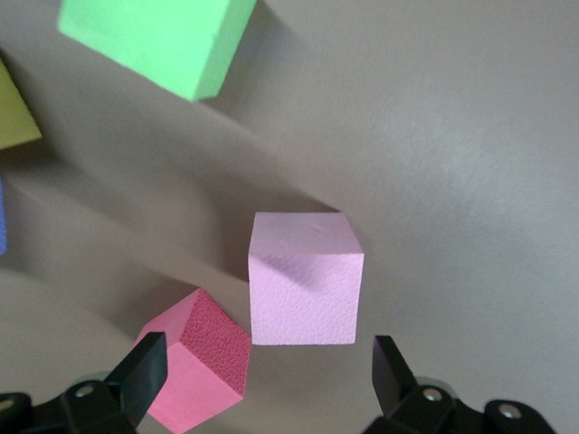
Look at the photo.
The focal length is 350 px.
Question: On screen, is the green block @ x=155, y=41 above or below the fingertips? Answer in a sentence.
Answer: The green block @ x=155, y=41 appears above the fingertips in the frame.

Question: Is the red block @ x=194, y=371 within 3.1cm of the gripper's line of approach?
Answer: No

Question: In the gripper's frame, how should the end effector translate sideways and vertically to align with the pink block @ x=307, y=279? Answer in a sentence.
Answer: The in-plane displacement from the gripper axis to the pink block @ x=307, y=279 amounts to 1.8cm to the right and 2.9cm up.

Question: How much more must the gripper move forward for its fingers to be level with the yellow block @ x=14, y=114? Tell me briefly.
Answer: Around 4.7cm to go.

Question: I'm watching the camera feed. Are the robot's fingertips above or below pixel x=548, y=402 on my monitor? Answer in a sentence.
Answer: The robot's fingertips appear above pixel x=548, y=402 in the image.

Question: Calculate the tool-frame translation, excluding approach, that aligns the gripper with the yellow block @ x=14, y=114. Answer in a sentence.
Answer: The alignment correction needed for the yellow block @ x=14, y=114 in gripper coordinates is 15.1cm to the left and 12.0cm up.

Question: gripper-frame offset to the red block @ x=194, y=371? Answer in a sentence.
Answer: The fingertips will meet the red block @ x=194, y=371 after a gripper-frame move of 5.0cm to the left, 3.6cm down and 5.0cm forward.

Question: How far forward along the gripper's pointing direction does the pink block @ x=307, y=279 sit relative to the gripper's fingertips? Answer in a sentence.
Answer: The pink block @ x=307, y=279 is 2.5cm ahead.

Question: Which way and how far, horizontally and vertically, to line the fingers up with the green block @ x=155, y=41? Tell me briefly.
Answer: 4.7cm to the left and 13.9cm up, then it's aligned.

